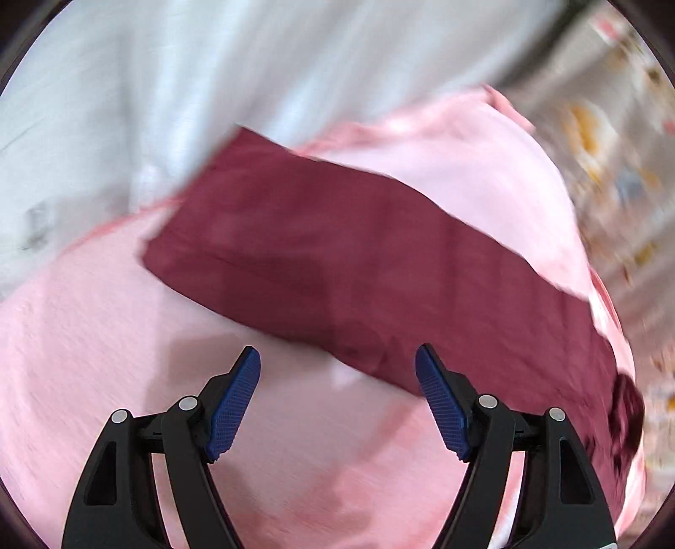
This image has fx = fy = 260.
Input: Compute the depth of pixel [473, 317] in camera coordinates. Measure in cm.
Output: 19
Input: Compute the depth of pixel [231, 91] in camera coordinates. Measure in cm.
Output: 15
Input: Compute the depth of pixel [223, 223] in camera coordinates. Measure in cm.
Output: 16
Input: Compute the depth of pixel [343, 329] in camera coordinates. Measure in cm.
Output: 16
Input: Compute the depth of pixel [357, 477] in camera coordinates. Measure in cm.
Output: 12
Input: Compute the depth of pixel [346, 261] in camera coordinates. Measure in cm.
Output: 18
